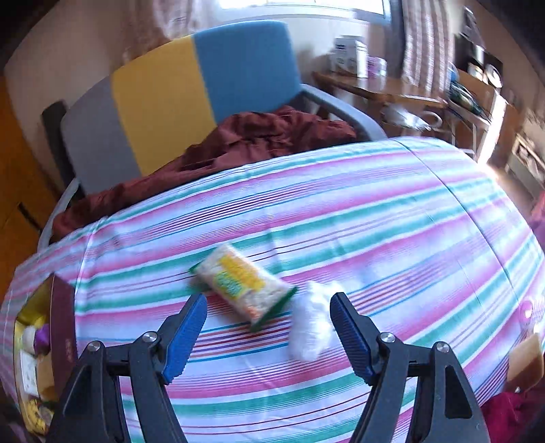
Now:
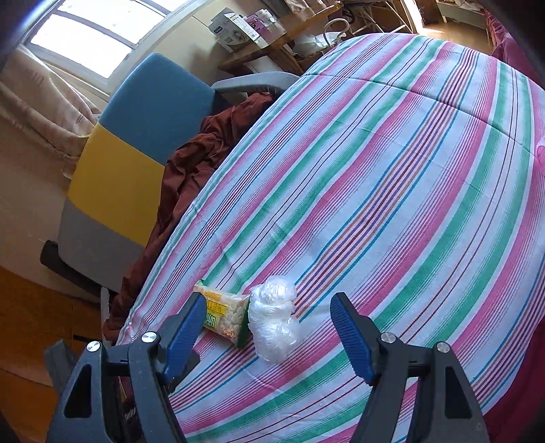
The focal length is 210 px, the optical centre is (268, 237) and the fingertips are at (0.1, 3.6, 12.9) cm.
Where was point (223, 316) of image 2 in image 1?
[253, 291]
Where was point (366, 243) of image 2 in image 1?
[405, 295]
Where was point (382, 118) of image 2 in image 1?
[443, 218]
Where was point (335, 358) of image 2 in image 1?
[351, 374]
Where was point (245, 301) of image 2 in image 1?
[287, 289]
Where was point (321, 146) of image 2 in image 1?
[395, 205]
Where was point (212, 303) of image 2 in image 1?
[244, 272]
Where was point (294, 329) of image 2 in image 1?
[328, 337]
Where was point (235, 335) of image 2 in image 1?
[260, 316]
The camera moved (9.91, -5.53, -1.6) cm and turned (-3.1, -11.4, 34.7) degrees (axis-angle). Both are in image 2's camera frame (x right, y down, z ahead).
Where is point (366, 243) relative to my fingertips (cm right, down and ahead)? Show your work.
In image 1: (405, 295)
Lens distortion: too large to triangulate
Estimated depth ≈ 16.4 cm
Right of the camera ≈ 8.4 cm
Down from the camera ≈ 0.5 cm
From the fingertips = (right, down, depth) - fingertips = (8.4, 0.5, 16.4) - (0.1, 3.6, 12.9) = (8.3, -3.1, 3.5) cm
Between the fingers? no
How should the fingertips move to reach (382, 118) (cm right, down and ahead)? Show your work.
In image 1: (443, 218)
Lens distortion: too large to triangulate
Estimated depth ≈ 18.6 cm
Right of the camera ≈ 13.2 cm
Down from the camera ≈ -13.8 cm
From the fingertips = (right, down, depth) - fingertips = (13.2, -13.8, 18.6) - (0.1, 3.6, 12.9) = (13.1, -17.4, 5.7) cm
Between the fingers? no
